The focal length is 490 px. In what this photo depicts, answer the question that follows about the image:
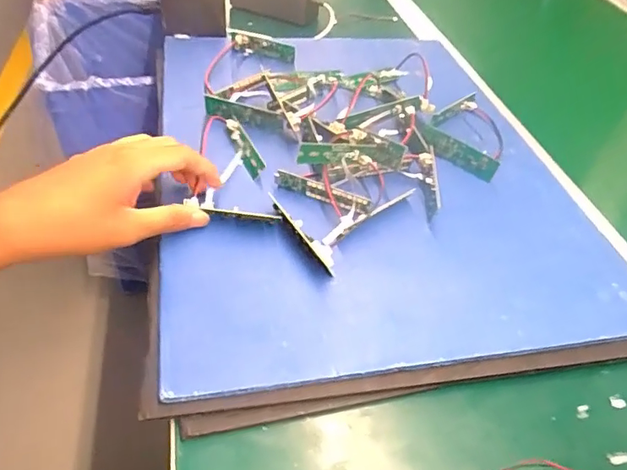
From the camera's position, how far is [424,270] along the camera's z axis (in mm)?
371

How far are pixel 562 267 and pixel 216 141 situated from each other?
1.079ft

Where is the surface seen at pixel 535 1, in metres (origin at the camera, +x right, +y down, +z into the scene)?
(0.660, -0.696, 1.472)

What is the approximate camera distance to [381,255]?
1.244 ft

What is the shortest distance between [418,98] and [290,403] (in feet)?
1.029

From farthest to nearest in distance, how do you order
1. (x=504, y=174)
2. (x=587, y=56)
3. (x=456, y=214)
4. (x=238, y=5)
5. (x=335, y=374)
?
(x=587, y=56) → (x=238, y=5) → (x=504, y=174) → (x=456, y=214) → (x=335, y=374)

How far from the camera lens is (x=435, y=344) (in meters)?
0.325

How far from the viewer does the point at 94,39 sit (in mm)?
1109

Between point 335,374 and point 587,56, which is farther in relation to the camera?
point 587,56

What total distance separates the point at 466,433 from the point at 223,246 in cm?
20.9

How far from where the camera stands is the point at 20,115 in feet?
2.819

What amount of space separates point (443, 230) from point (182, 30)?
16.27 inches

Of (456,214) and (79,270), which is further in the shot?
(79,270)

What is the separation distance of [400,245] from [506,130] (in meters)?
0.224

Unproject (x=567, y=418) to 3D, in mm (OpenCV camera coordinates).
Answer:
(161, 117, 314)

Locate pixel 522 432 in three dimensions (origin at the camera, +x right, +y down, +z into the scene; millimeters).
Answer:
(129, 122, 305)

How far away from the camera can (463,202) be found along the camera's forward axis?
1.406 feet

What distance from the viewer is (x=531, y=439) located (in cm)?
30.4

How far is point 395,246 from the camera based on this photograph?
0.386 meters

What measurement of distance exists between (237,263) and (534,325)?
0.214 metres

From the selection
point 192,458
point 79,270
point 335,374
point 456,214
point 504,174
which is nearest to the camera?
point 192,458

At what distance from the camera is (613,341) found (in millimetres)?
340

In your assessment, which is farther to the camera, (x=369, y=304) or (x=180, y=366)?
(x=369, y=304)
